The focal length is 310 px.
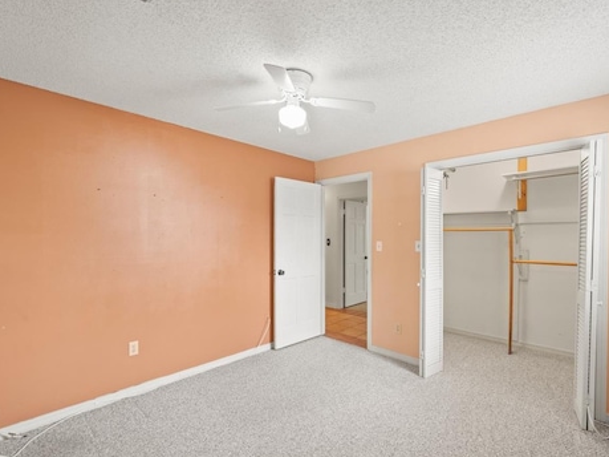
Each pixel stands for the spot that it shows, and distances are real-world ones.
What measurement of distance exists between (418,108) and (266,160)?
191 centimetres

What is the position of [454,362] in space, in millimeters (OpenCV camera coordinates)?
(1614, 1431, 3251)

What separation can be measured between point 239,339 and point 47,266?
1.91 metres

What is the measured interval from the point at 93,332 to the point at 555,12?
361cm

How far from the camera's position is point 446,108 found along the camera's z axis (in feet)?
8.44

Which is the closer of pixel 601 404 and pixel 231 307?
pixel 601 404

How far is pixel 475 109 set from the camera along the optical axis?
258 cm

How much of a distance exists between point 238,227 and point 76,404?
6.69ft

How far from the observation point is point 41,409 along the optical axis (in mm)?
2288

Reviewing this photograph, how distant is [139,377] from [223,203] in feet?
5.95

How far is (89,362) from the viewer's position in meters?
2.52

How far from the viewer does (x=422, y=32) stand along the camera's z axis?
64.7 inches

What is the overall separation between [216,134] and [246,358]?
8.12ft

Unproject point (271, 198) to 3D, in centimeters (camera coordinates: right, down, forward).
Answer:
(-40, -37, 389)

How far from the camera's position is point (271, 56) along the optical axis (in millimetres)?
1892

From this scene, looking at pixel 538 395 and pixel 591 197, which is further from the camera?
pixel 538 395

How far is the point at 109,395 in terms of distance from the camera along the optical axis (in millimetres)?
2591

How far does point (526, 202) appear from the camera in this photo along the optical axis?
3.66m

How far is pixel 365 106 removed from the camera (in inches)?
79.6

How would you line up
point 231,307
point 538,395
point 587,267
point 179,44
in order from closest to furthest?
point 179,44 → point 587,267 → point 538,395 → point 231,307

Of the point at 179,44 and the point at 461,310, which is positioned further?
the point at 461,310

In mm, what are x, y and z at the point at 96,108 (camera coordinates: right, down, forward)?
(-1682, -971, 2607)

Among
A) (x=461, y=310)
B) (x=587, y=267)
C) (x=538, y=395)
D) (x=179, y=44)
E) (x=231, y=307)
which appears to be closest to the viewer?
(x=179, y=44)
